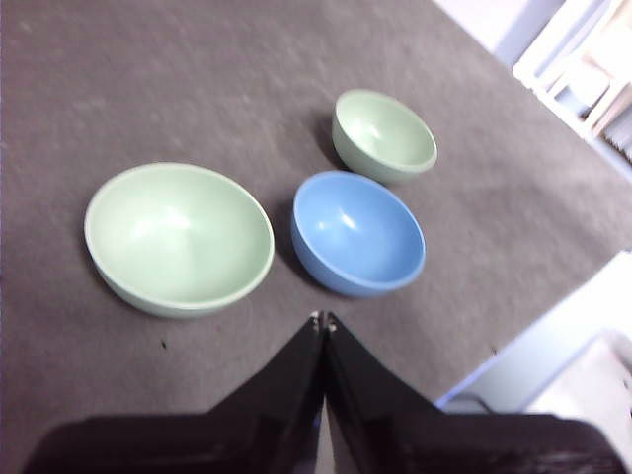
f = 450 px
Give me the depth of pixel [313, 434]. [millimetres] 113 millimetres.
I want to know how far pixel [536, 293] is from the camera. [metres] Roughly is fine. 0.56 metres.
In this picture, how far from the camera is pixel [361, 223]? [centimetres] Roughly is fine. 49 centimetres.
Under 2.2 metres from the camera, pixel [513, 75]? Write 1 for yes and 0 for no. 1
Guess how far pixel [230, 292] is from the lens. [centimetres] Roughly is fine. 34 centimetres.
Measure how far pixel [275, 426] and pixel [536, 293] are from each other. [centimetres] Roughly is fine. 56 centimetres.
